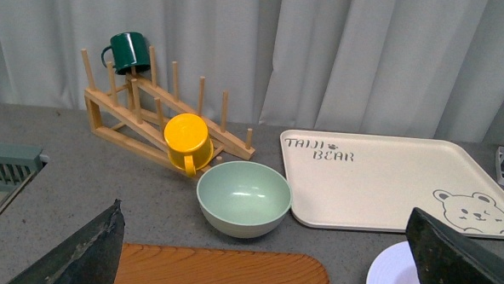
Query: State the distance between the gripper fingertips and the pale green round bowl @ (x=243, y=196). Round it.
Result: 17 in away.
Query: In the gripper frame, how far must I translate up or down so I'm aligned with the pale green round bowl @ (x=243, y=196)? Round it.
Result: You'd move 10 in down.
